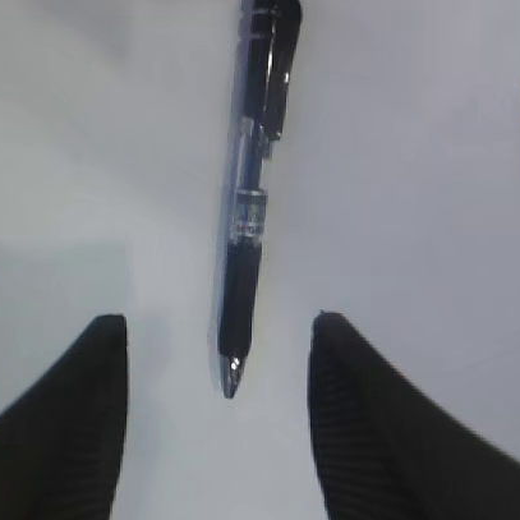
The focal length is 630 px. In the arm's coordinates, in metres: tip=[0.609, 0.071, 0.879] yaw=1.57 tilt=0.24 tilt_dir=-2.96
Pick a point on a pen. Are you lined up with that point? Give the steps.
Pen: pixel (276, 9)
Going straight down, the gripper lands at: (227, 254)
Error right in the image ≈ 0.014 m
Error up in the image ≈ 0.079 m
Image right, in the arm's axes = (cos(yaw), sin(yaw)) = (cos(1.57), sin(1.57)) = (0.001, 1.000)
Image up, in the arm's axes = (-sin(yaw), cos(yaw)) = (-1.000, 0.001)
Move = error right × image right + error up × image up = 0.014 × (0.001, 1.000) + 0.079 × (-1.000, 0.001) = (-0.079, 0.014) m
Goal = tip + move = (0.609, 0.071) + (-0.079, 0.014) = (0.530, 0.085) m
Distance to move = √((-0.079)² + 0.014²) = 0.080 m
Lined up (within 0.02 m)? 0.080 ≥ 0.02, so no
